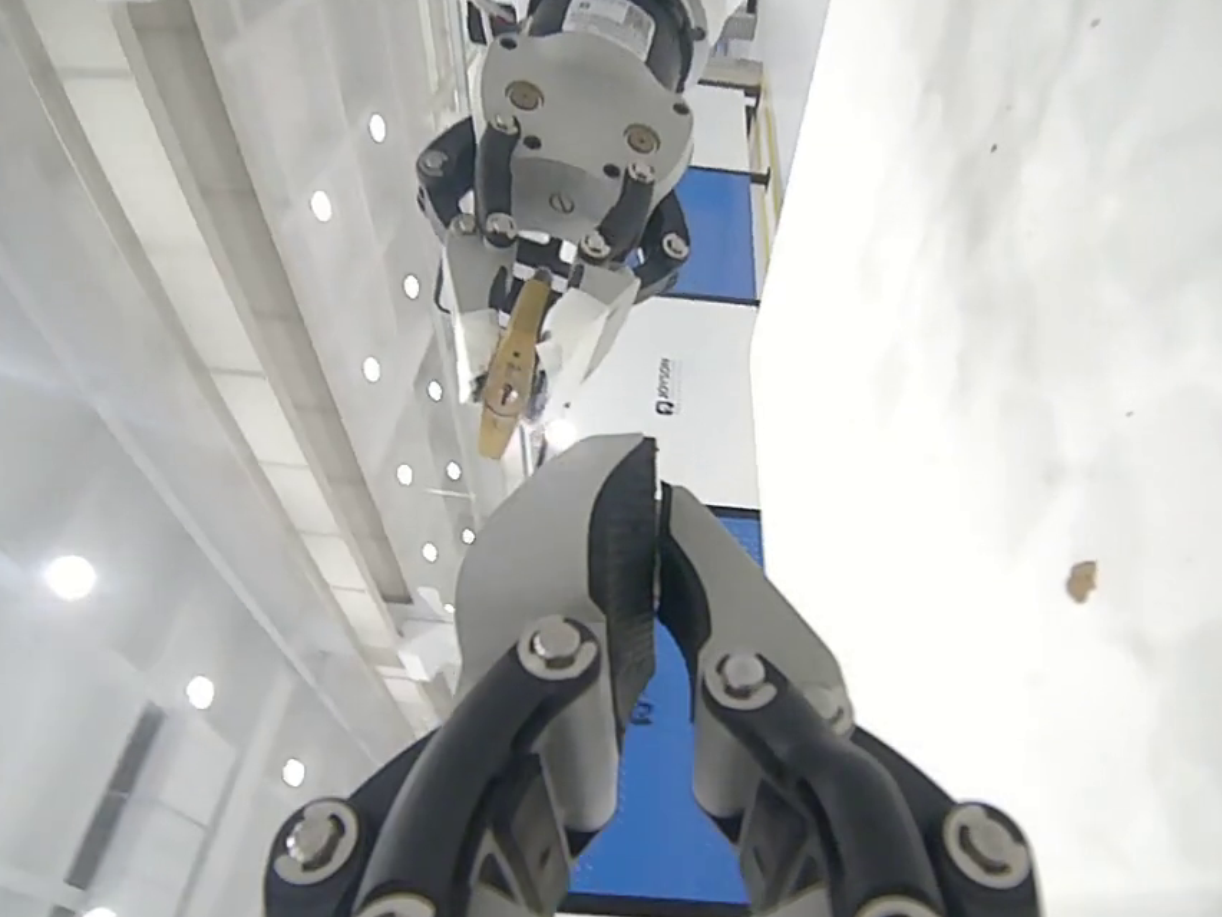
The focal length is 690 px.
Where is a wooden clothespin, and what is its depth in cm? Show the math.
Location: (505, 378)
Edges: (490, 458), (540, 279)
Apparent span = sqrt((540 - 490)^2 + (458 - 279)^2) = 186 px
Physical span: about 5.3 cm
Distance = focal length * physical span / apparent span = 690 * 5.3 / 186 = 19.7 cm
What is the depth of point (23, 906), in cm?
294.4
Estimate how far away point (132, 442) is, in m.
3.568
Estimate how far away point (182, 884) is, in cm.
384.1
